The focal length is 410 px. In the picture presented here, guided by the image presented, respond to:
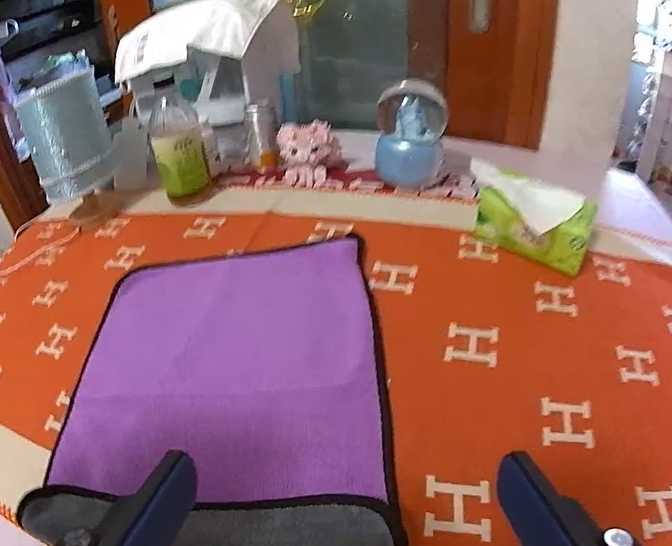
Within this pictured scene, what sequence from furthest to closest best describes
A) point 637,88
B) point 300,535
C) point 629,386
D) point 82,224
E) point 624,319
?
point 637,88 → point 82,224 → point 624,319 → point 629,386 → point 300,535

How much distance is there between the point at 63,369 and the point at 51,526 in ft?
0.61

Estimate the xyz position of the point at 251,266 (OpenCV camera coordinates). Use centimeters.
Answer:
(-9.2, -0.8, 43.6)

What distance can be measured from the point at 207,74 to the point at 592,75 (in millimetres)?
684

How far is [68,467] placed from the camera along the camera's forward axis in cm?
25.7

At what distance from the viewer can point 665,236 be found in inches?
18.78

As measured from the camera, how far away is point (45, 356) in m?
0.36

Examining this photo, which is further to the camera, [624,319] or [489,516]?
[624,319]

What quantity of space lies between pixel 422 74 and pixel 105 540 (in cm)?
82.9

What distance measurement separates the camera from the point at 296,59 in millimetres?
710

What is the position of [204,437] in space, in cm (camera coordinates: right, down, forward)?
(-10.3, 12.3, 28.1)

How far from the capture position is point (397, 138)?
540 mm

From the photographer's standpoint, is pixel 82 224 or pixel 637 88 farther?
pixel 637 88

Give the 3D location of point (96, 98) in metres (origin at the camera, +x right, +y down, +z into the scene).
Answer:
(-0.355, -0.279, 0.491)

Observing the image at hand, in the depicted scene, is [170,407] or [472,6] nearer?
[170,407]

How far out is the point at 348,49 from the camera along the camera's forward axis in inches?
28.76

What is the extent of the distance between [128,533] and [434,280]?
1.235ft

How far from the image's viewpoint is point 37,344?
14.93 inches

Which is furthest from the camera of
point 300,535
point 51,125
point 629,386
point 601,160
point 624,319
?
point 601,160

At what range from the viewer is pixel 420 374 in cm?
32.0

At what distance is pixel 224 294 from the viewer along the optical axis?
40.6 cm

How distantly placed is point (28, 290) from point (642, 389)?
76.2cm

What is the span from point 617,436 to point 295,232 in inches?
16.20
